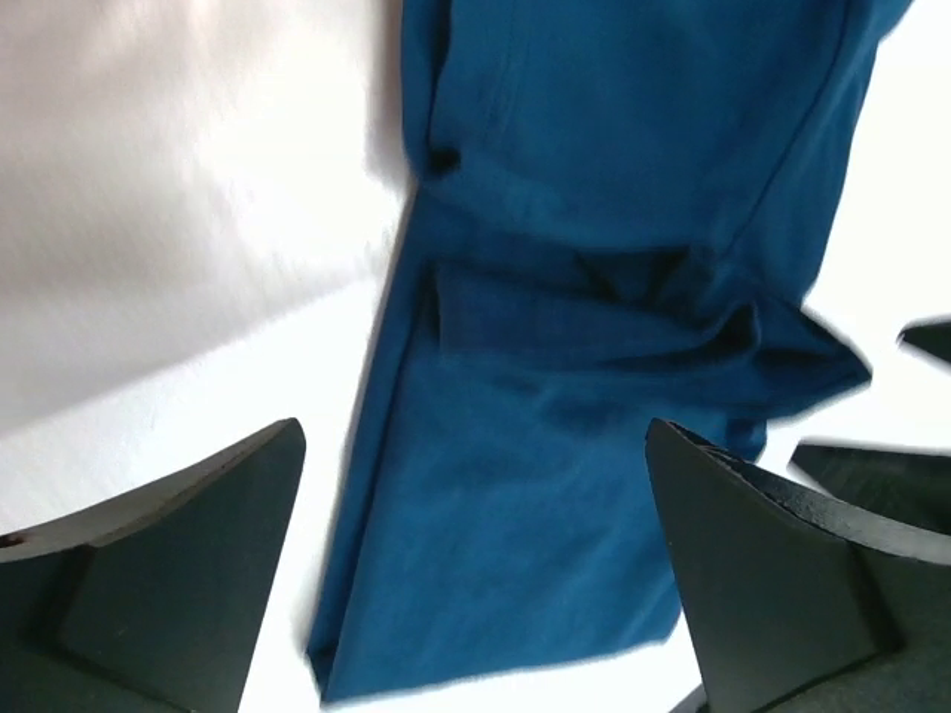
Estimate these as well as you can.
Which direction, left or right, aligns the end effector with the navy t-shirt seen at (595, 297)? right
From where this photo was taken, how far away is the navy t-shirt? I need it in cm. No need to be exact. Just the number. 22
